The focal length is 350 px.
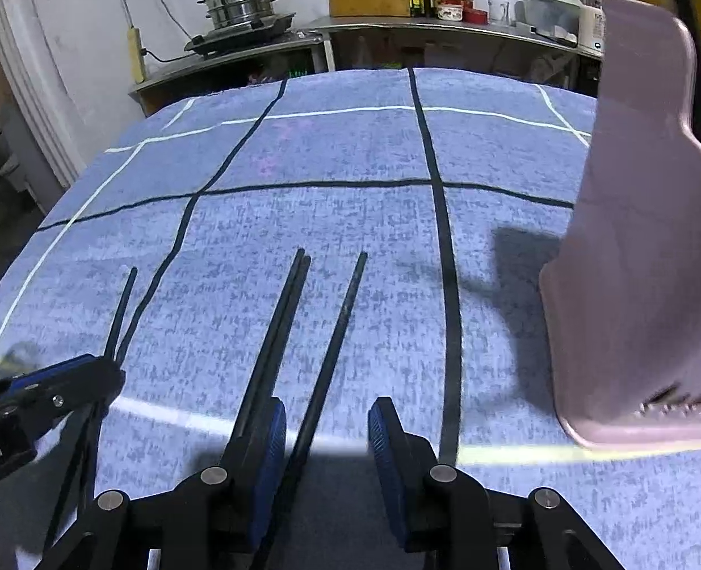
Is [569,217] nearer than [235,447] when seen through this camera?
No

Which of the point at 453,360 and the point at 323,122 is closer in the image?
the point at 453,360

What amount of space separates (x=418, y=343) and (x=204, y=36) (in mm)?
1302

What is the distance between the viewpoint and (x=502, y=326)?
14.1 cm

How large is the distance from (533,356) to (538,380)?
1.1 cm

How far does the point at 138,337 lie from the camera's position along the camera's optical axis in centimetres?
15.7

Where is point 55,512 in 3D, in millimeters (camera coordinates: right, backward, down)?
(-138, -92, 103)

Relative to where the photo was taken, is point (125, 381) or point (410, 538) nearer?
point (410, 538)

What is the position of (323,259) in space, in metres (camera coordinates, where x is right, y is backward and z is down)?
(-0.013, -0.177, -0.013)

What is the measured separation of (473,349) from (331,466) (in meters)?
0.07

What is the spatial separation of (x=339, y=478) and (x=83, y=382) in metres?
0.12

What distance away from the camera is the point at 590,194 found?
10.8 centimetres

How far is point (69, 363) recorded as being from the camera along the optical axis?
4.72 inches

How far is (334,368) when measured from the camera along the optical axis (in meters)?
0.14

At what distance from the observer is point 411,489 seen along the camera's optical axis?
2.79 inches

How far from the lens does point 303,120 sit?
0.31m

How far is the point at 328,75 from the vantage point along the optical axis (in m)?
0.40
